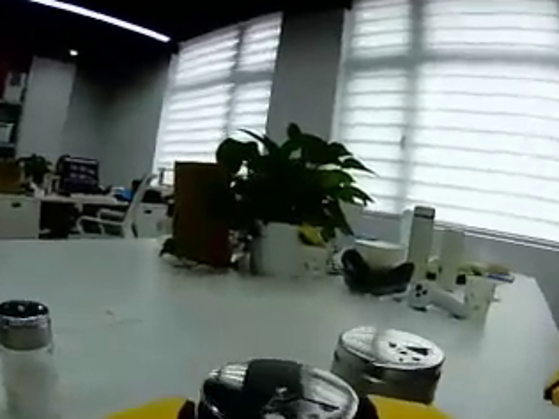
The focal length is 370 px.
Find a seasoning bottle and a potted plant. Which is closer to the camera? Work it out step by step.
Seasoning bottle: pixel (23, 335), depth ≈ 19.6 cm
Potted plant: pixel (290, 188), depth ≈ 85.0 cm
Depths: 19.6 < 85.0
Closer: seasoning bottle
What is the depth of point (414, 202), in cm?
228.4
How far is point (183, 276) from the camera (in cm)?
74.4
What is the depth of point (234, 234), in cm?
89.6
